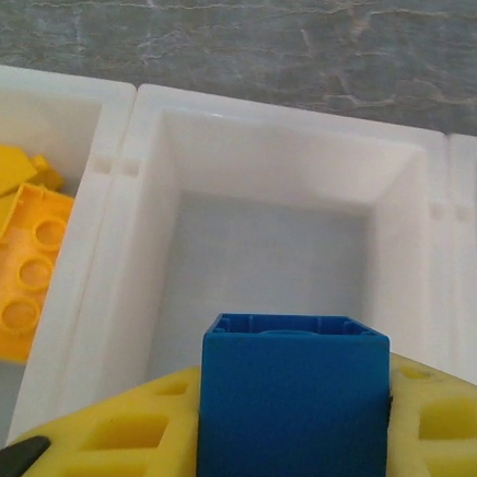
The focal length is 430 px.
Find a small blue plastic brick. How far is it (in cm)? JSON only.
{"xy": [297, 385], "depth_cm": 7.1}
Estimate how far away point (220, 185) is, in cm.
21.3
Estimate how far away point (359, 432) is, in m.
0.062
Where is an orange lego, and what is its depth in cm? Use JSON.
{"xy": [2, 314], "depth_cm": 15.3}
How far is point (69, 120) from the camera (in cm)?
16.8
